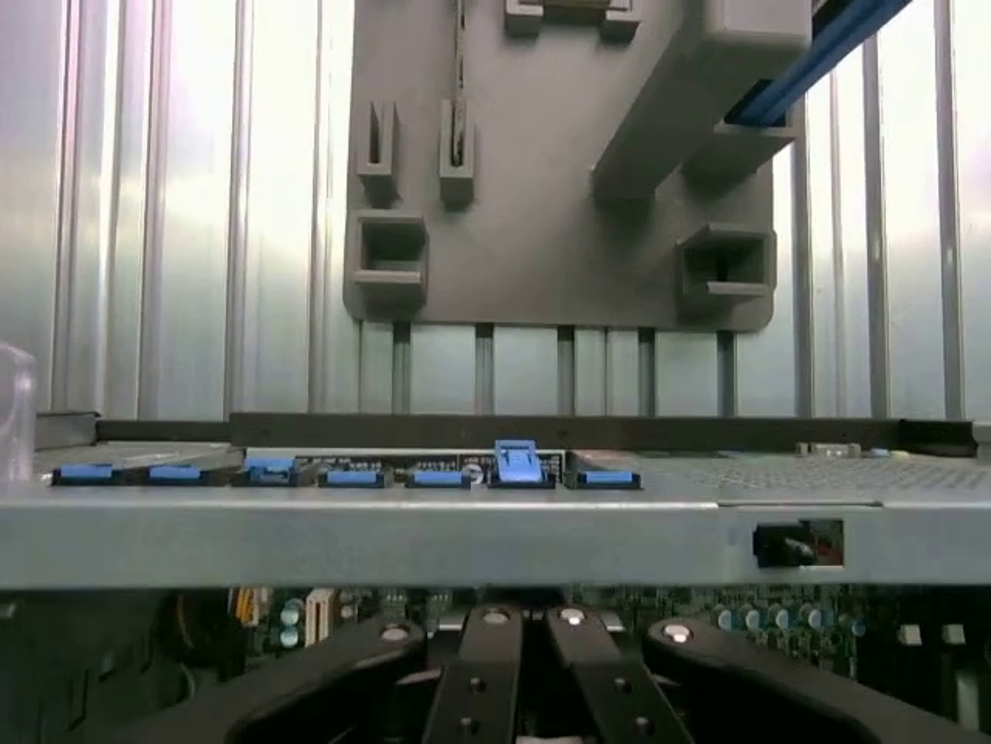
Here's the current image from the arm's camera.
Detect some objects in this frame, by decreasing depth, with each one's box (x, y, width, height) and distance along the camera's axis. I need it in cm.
- gray plastic bracket: [675, 223, 101, 99], 28.3 cm
- gray plastic bracket: [681, 116, 116, 73], 27.9 cm
- gray plastic bracket: [438, 99, 39, 109], 27.4 cm
- gray plastic bracket: [356, 101, 43, 107], 26.7 cm
- gray plastic bracket: [351, 209, 78, 109], 25.0 cm
- blue plastic strip: [731, 0, 179, 127], 24.9 cm
- gray plastic bracket: [593, 0, 218, 200], 16.2 cm
- blue plastic strip: [494, 440, 51, 44], 15.8 cm
- blue plastic clip: [322, 470, 62, 18], 15.0 cm
- blue plastic strip: [412, 471, 51, 16], 14.8 cm
- blue plastic strip: [584, 471, 51, 14], 14.7 cm
- blue plastic clip: [565, 470, 76, 20], 14.6 cm
- blue plastic strip: [149, 465, 52, 15], 14.3 cm
- blue plastic clip: [56, 463, 59, 19], 14.0 cm
- black switch: [753, 524, 65, 45], 12.6 cm

